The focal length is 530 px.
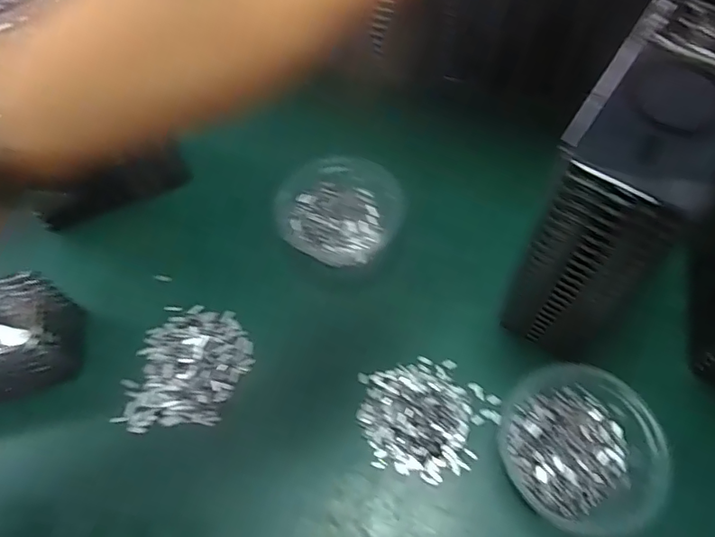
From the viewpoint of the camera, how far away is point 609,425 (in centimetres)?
39.6

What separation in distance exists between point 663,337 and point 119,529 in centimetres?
54.0

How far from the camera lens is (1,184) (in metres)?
0.16

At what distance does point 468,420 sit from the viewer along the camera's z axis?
425 millimetres

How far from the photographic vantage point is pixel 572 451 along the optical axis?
1.277 feet

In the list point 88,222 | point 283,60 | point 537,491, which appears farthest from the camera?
point 88,222

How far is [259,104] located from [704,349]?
42.6 centimetres

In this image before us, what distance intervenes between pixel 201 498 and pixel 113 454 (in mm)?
81

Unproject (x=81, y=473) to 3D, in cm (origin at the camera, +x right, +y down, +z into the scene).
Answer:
(-21.5, 16.0, 43.1)

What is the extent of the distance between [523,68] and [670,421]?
15.46 inches

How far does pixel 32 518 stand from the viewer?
41.5cm

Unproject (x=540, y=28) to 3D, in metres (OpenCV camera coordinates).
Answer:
(0.183, -0.239, 0.520)

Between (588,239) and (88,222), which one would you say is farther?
(88,222)

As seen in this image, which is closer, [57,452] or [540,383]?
[540,383]

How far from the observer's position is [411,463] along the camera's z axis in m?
0.41

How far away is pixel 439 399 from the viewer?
0.43 metres

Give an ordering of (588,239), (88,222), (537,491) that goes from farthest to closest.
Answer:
(88,222), (537,491), (588,239)

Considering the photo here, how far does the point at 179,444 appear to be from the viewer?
0.43m

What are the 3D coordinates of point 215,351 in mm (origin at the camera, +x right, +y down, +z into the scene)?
(-120, 71, 462)

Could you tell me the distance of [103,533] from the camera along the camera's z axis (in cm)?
40.9

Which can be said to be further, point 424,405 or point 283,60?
point 424,405

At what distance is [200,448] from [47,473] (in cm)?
11.8

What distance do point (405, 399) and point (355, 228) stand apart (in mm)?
170
